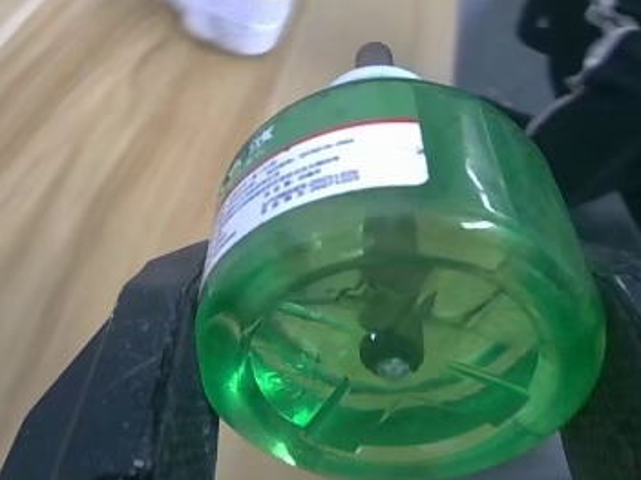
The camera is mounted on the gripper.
Query: width check, the small translucent green bottle @ (395, 294) vs 10 cm: is it wider
Return a boolean.
Result: false
Query: If I'm looking through this camera, how far away is the small translucent green bottle @ (395, 294)?
Result: 7.2 cm
